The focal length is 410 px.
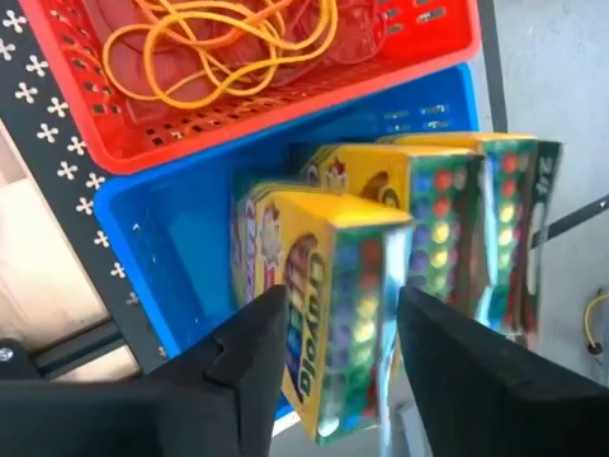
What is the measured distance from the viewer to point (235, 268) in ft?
0.652

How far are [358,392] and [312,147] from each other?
10.2 centimetres

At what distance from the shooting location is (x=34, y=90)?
161mm

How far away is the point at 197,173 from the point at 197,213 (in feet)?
0.064

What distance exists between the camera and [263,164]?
0.207m

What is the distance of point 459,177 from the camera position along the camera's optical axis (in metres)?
0.125

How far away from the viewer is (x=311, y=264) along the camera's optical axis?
11.8 centimetres

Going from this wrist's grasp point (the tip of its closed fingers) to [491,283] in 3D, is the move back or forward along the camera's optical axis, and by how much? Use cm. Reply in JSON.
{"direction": "forward", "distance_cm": 2.2}

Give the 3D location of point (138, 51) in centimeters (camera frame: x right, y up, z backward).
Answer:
(-6.9, 7.4, -17.1)

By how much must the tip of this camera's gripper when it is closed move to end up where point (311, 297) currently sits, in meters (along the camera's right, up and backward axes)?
(-0.010, -0.001, -0.009)

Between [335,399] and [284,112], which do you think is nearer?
[335,399]

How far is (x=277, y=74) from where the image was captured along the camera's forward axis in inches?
7.40

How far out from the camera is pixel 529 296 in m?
0.138

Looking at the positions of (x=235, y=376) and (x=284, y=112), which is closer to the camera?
(x=235, y=376)

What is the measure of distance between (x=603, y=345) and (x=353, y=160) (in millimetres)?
2534

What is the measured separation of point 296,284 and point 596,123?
2.041 meters

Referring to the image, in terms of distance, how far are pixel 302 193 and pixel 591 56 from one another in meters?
1.963

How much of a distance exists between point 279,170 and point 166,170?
0.264 feet

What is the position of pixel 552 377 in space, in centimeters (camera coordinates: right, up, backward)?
(3.7, -2.2, -6.0)

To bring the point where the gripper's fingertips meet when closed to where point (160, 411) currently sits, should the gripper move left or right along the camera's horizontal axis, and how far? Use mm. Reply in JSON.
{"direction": "left", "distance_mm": 25}

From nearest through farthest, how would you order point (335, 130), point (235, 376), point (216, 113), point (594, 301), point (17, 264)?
point (235, 376) < point (216, 113) < point (335, 130) < point (17, 264) < point (594, 301)

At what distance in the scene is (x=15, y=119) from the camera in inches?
6.34

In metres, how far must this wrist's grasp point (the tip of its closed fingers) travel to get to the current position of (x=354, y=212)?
0.024

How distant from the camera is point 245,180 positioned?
0.185m

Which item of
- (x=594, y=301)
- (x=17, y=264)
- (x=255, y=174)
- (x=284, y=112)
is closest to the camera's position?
(x=284, y=112)

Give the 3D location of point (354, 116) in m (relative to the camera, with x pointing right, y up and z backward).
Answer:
(0.026, 0.059, -0.216)

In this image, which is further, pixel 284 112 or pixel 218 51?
pixel 218 51
